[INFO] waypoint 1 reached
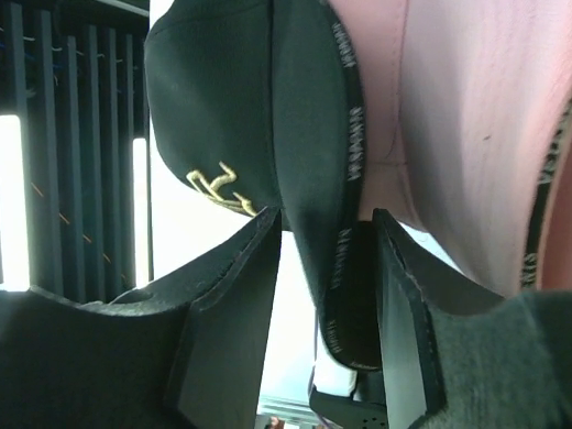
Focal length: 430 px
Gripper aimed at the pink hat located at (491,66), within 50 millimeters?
no

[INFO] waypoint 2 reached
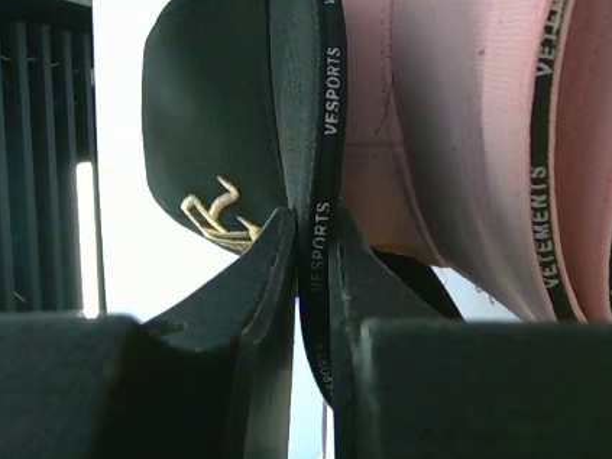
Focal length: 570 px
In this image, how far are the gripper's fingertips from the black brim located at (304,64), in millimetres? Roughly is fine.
~41 millimeters

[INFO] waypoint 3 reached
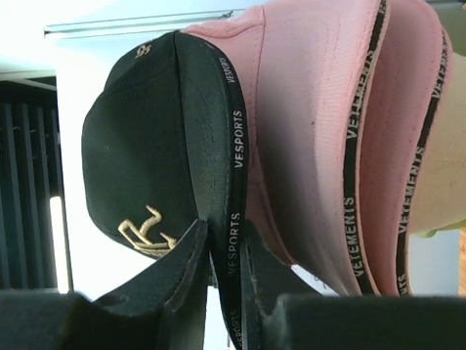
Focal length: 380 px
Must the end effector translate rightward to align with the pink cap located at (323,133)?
yes

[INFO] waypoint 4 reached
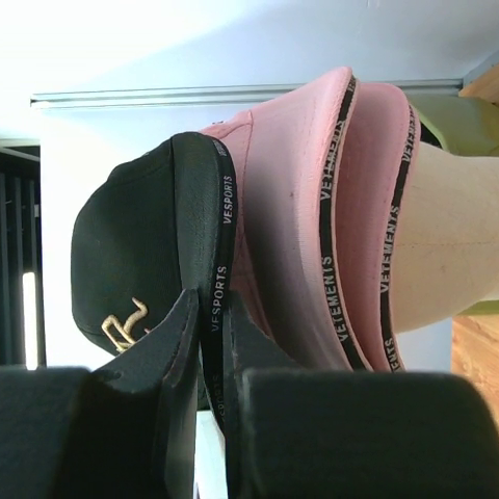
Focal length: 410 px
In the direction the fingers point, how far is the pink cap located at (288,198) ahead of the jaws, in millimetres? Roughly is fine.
~25 millimeters

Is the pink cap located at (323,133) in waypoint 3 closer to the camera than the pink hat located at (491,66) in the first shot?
no

